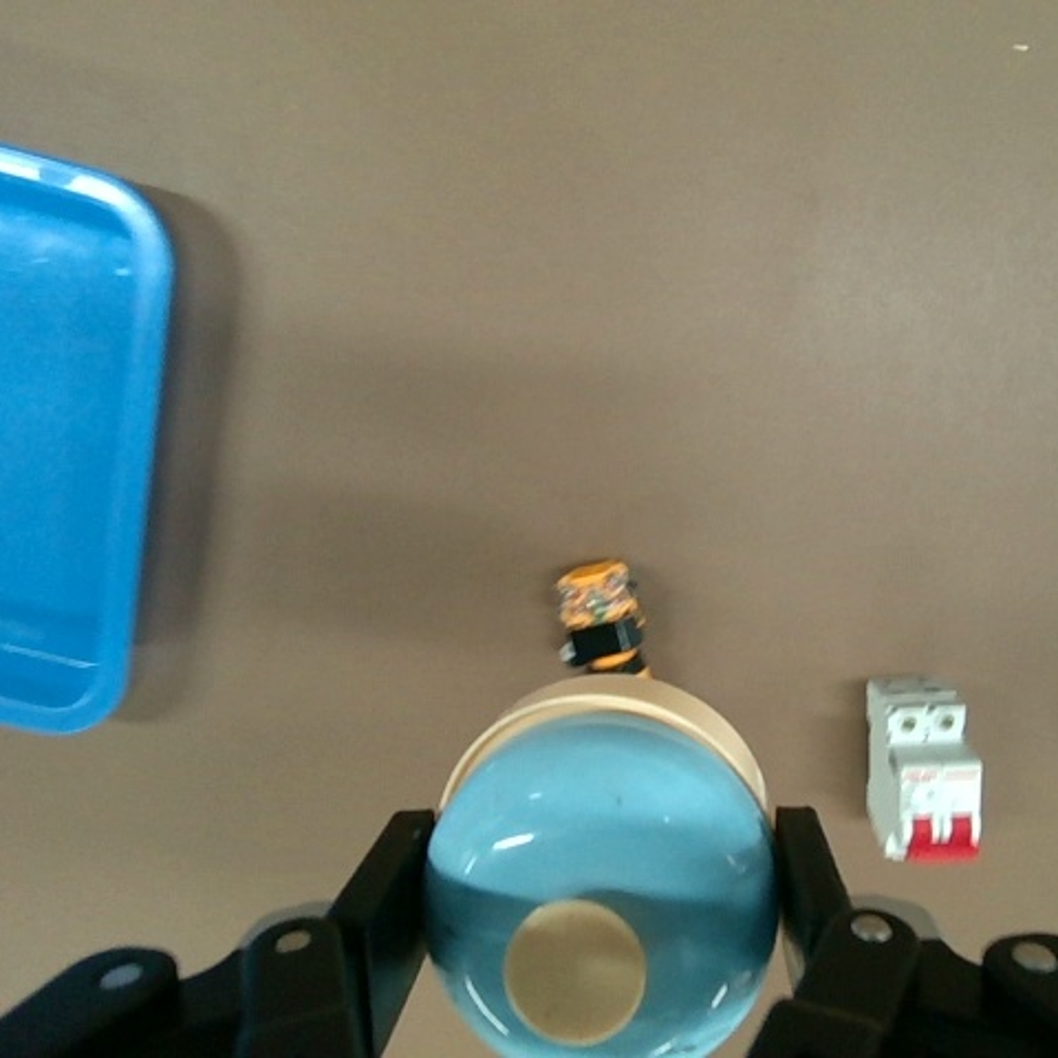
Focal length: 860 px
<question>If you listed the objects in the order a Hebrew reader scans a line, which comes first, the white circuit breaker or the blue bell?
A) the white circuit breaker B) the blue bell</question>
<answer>A</answer>
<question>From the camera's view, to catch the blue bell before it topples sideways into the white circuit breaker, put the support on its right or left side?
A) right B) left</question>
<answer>A</answer>
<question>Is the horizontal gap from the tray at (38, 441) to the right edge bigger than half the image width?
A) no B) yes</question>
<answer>B</answer>
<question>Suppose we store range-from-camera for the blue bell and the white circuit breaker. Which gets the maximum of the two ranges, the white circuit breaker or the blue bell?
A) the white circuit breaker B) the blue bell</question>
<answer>A</answer>
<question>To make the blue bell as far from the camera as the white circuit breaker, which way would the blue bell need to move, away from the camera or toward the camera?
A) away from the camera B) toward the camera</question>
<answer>A</answer>
